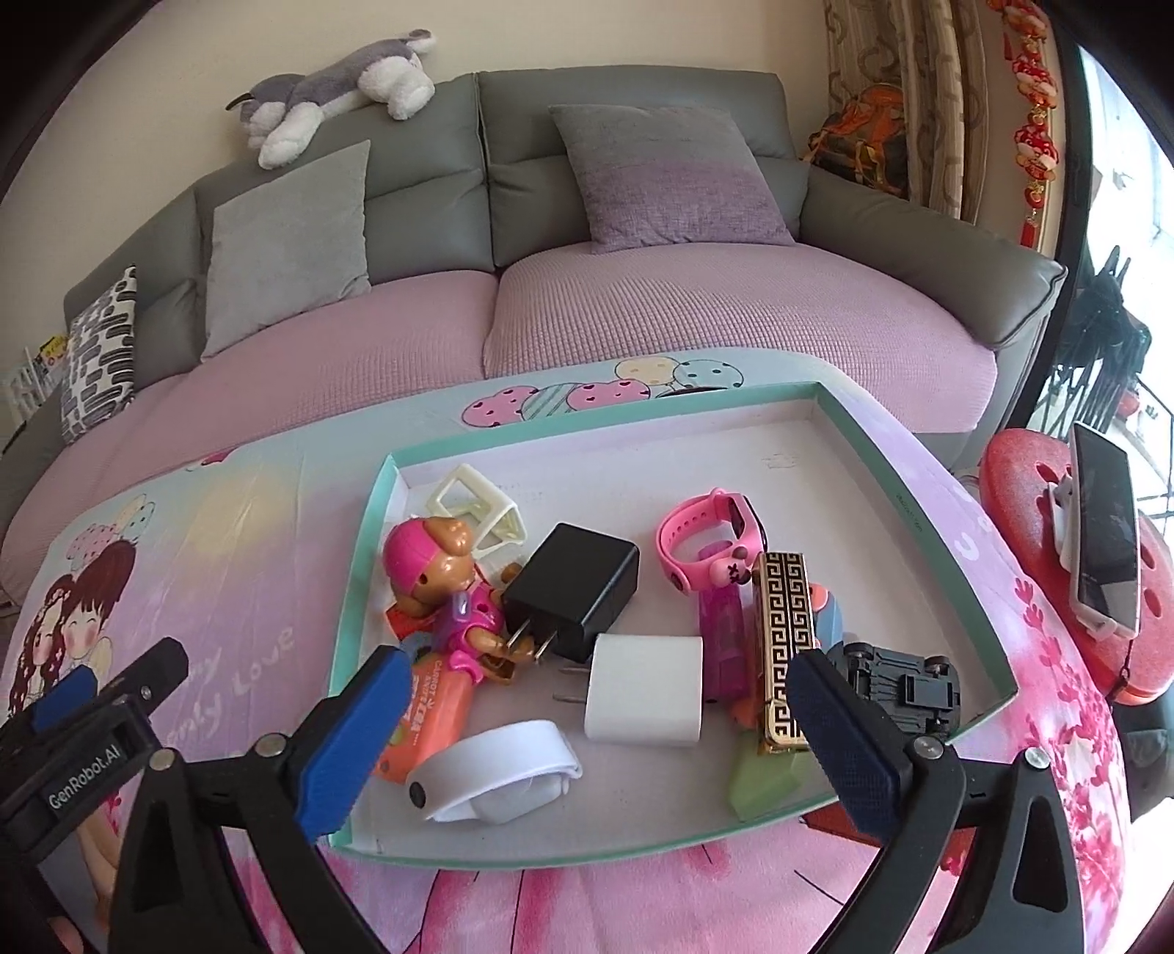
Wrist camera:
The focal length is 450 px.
Would you mind estimating how wide the black charger is in centimetres? Roughly is fine.
-> 4 centimetres
